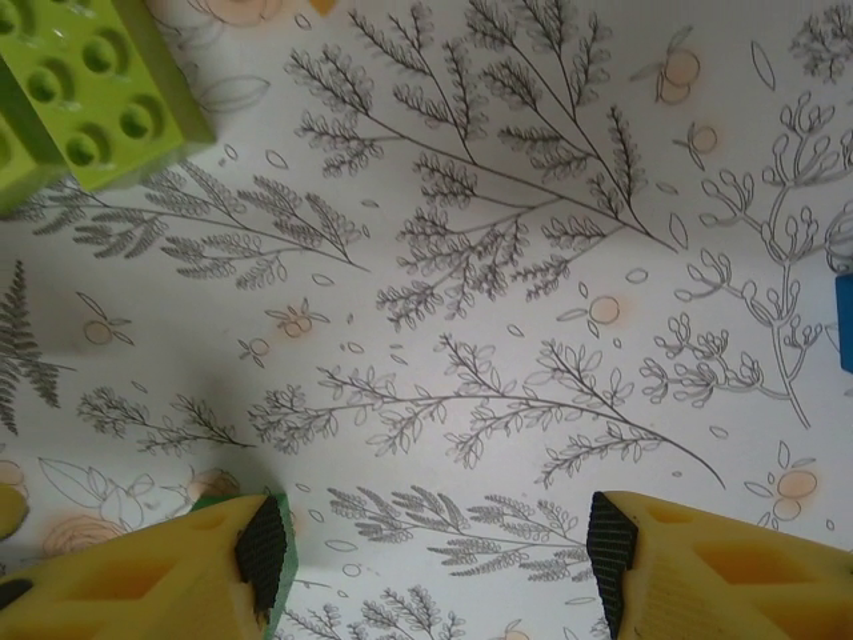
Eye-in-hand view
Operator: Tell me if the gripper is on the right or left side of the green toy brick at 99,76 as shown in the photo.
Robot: Right
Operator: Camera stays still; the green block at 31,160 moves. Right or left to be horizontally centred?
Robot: Right
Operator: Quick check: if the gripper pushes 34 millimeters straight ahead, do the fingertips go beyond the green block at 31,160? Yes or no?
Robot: No
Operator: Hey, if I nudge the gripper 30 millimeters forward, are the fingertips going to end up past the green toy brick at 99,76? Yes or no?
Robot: No
